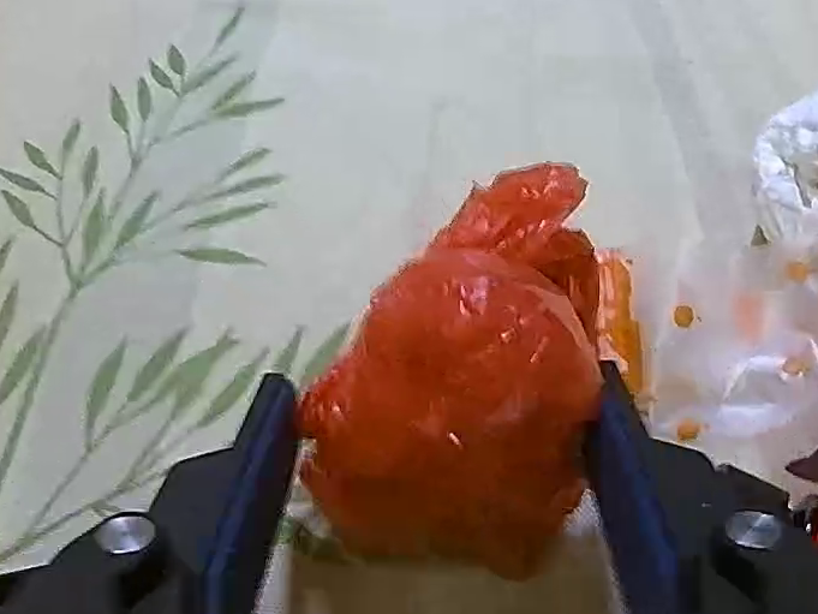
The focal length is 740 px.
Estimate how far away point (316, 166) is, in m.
0.19
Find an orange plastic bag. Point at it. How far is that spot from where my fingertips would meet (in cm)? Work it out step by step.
Where the fingertips would meet: pixel (435, 401), depth: about 13.1 cm
Orange plastic bag: pixel (443, 423), depth: about 10.0 cm
Forward = object depth - fingertip depth = 10.0 - 13.1 = -3.1 cm
Right of the fingertips: about 0.1 cm
Down from the fingertips: about -0.5 cm
Straight-line distance = sqrt(forward^2 + right^2 + down^2) = sqrt((-3.1)^2 + 0.1^2 + (-0.5)^2) = 3.1 cm
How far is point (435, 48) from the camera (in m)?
0.23
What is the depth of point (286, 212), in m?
0.18
